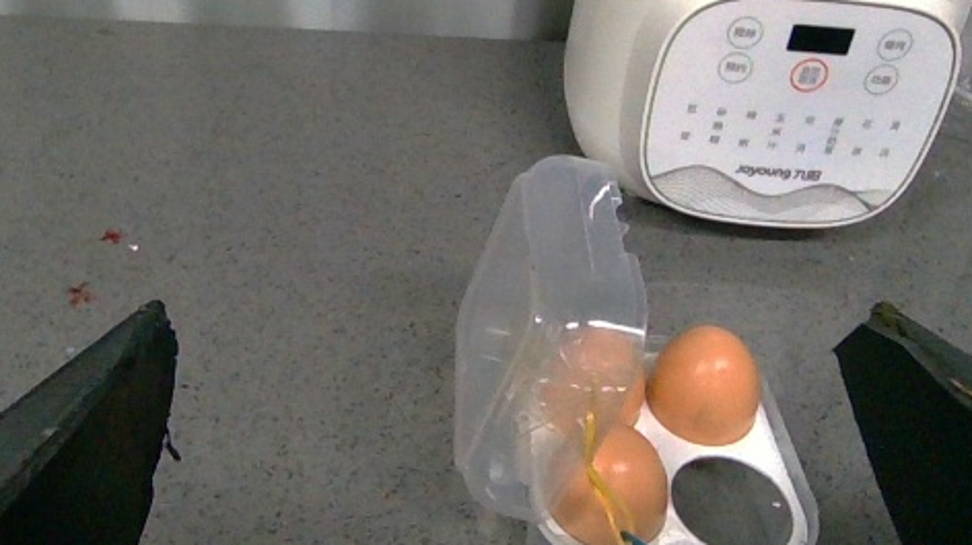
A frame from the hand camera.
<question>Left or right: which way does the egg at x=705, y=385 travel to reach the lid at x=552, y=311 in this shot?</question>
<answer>left</answer>
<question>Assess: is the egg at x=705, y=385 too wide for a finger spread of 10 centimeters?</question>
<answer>no</answer>
